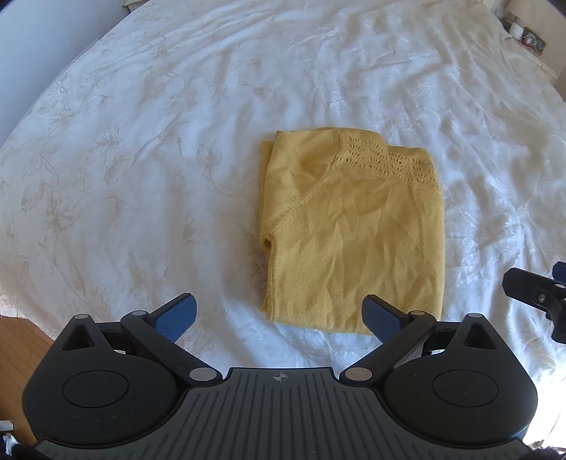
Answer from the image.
Is point (335, 16) or the bed near (141, 141) the nearer one?
the bed near (141, 141)
Measure how much further back point (203, 50) is relative to point (179, 362).
360 millimeters
If you stretched a string from point (179, 362) straight to point (335, 16), how long would it be?
765 millimeters
